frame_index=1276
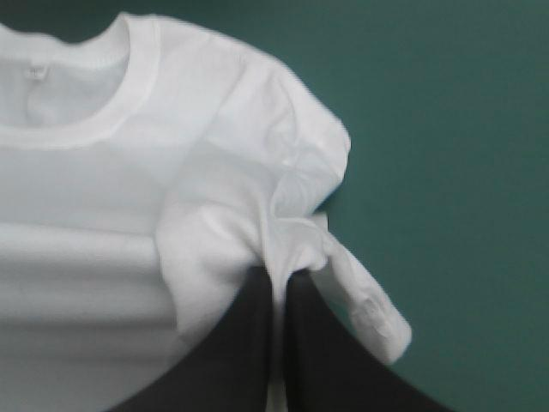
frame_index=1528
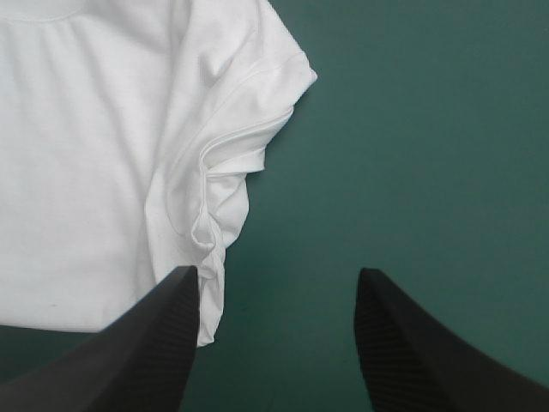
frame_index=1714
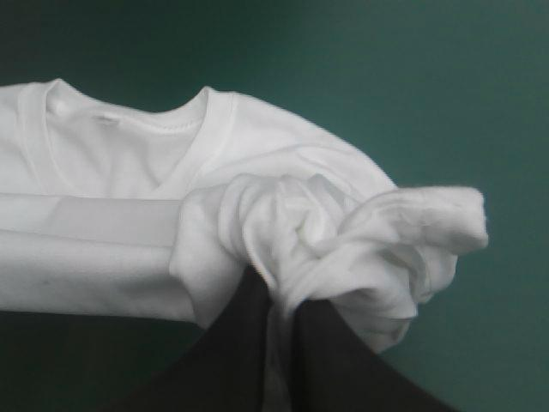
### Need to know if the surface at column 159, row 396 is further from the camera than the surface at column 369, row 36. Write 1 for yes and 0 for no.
0

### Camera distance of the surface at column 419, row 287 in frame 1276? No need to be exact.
31 cm

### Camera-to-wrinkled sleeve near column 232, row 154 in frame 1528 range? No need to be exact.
31 cm

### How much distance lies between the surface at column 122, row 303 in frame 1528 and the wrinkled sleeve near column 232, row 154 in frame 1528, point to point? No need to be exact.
14 cm

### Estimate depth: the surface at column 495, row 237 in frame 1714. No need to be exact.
29 cm

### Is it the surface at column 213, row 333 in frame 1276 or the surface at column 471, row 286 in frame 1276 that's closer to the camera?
The surface at column 213, row 333 in frame 1276

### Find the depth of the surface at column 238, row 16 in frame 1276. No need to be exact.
36 cm

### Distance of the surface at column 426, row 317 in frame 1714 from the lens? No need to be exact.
28 cm

